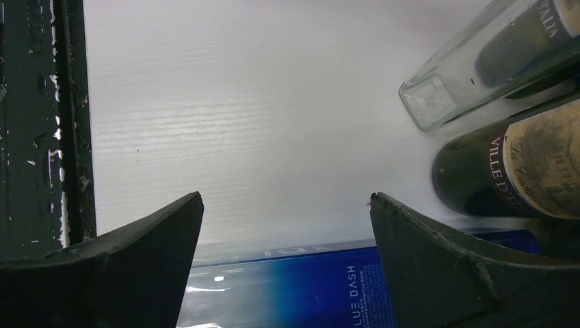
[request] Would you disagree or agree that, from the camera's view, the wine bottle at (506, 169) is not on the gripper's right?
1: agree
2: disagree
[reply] 2
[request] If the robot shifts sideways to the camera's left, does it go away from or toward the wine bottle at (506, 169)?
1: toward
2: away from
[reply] 2
